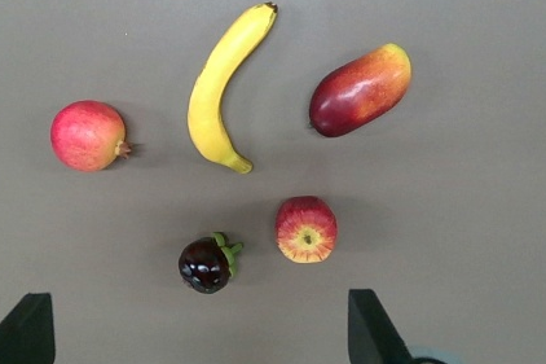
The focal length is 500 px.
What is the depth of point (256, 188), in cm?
58.3
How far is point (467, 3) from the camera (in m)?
0.54
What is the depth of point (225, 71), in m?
0.53
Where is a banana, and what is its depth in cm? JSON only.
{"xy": [245, 35], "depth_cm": 52.1}
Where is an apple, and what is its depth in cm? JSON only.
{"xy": [304, 223], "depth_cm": 52.5}
